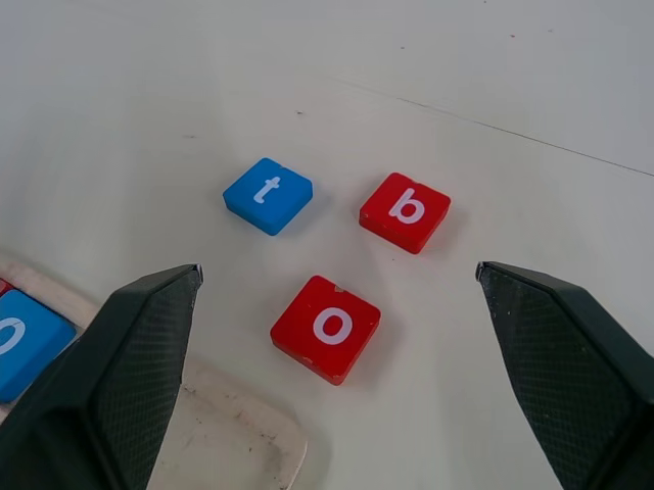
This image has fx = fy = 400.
Give the depth of the point at (268, 400) relative to the camera. In cm, please. No need to be exact. Write numbers in words.
fifteen centimetres
Find which of the point at (202, 447) and the point at (366, 291) lies farther from the camera.
the point at (366, 291)
Of the point at (166, 335) and the point at (434, 115), which one is farther from the camera?
the point at (434, 115)
